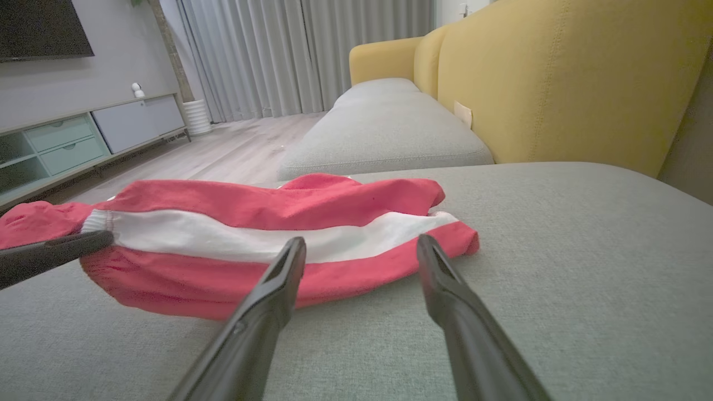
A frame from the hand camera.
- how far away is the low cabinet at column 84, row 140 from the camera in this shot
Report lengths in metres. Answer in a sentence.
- The camera is 1.86 meters from the low cabinet at column 84, row 140.
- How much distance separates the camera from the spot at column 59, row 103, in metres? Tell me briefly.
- Around 2.01 meters.
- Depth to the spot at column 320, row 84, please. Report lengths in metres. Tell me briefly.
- Depth: 3.62 meters.
